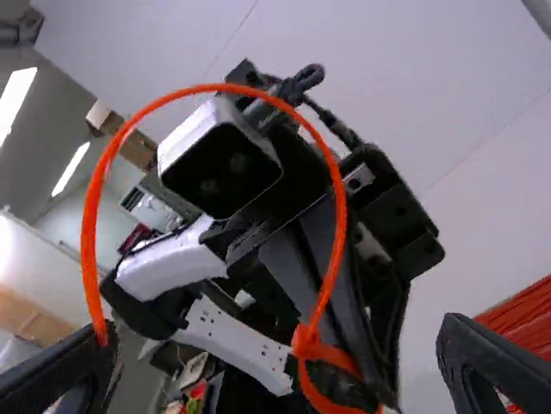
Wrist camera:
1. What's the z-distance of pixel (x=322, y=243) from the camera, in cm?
14.5cm
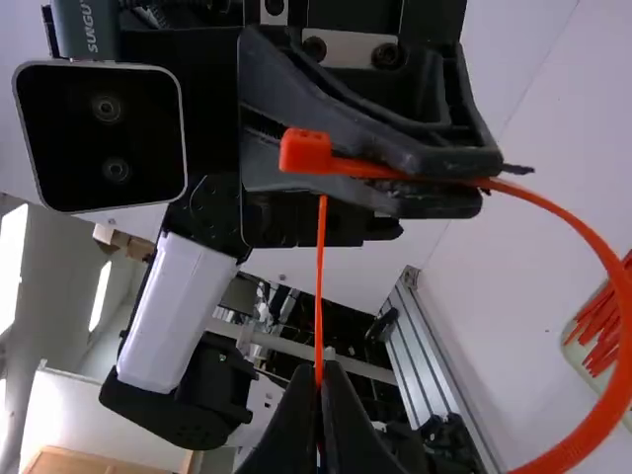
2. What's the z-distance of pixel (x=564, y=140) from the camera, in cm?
61.4cm
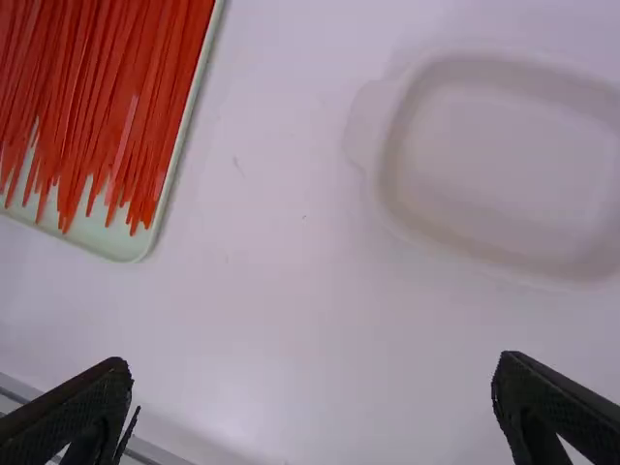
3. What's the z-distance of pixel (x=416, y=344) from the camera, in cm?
31.2cm
